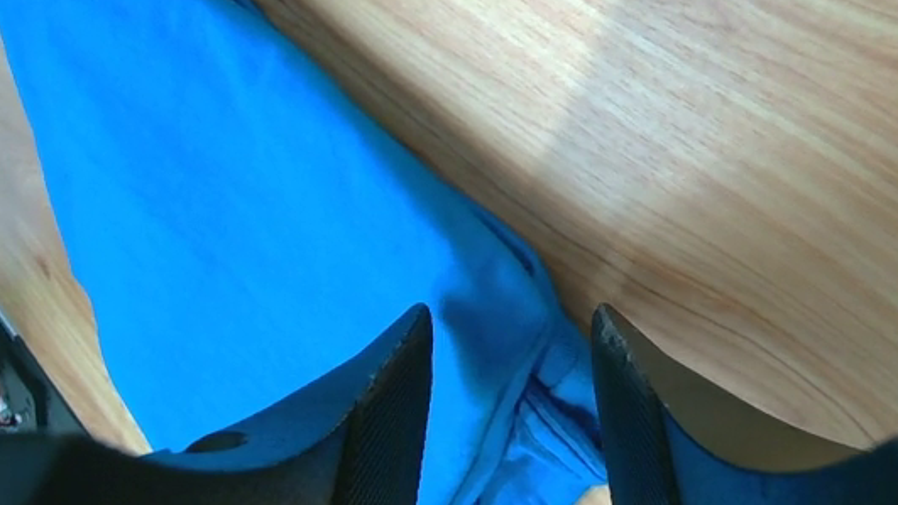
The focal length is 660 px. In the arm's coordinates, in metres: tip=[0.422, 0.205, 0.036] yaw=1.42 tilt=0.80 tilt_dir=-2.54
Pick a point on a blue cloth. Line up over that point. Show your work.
Blue cloth: pixel (247, 228)
Going straight down, the gripper lands at: (512, 324)
Offset right in the picture ≈ -0.097 m
Offset up in the picture ≈ 0.006 m
Picture right, in the arm's axes = (cos(yaw), sin(yaw)) = (cos(1.42), sin(1.42)) = (0.150, 0.989)
Picture up, in the arm's axes = (-sin(yaw), cos(yaw)) = (-0.989, 0.150)
Move = offset right · picture right + offset up · picture up = -0.097 · (0.150, 0.989) + 0.006 · (-0.989, 0.150) = (-0.020, -0.095) m
New position = tip + move = (0.422, 0.205) + (-0.020, -0.095) = (0.402, 0.110) m
Distance to move = √((-0.020)² + (-0.095)²) = 0.097 m
Lined up before moving (within 0.02 m)? 0.097 ≥ 0.02, so no
